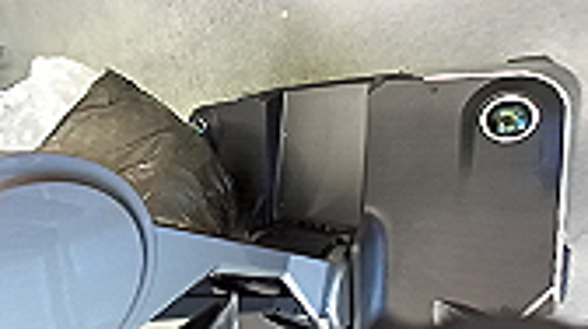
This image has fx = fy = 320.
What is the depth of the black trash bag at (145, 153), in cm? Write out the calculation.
Actual size ≈ 26.8 cm
Edges: (74, 108), (236, 211)
Size in pixels = √((236 - 74)² + (211 - 108)²) = 192 px
Depth = focal length · actual size / size in pixels = 320 · 26.8 / 192 = 44.7 cm
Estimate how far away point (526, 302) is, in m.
0.37
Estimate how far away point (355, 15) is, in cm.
70.2
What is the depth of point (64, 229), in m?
0.17
